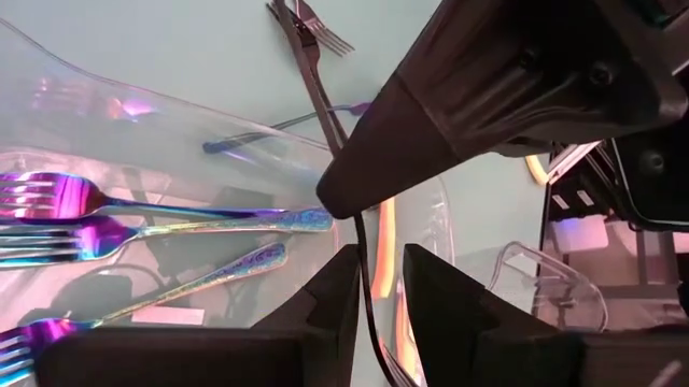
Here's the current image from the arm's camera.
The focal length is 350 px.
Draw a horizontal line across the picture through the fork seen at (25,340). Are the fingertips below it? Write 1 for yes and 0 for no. 0.
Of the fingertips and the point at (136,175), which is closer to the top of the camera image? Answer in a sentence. The point at (136,175) is closer to the top edge than the fingertips.
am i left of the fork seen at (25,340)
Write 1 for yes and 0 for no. 0
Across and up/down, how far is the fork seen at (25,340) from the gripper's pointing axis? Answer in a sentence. The gripper should go 167 millimeters to the left and 68 millimeters down.
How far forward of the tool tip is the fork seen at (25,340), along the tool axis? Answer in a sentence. Counting only the direction the gripper points, the fork seen at (25,340) is ahead of the jaw tips by 37 millimeters.
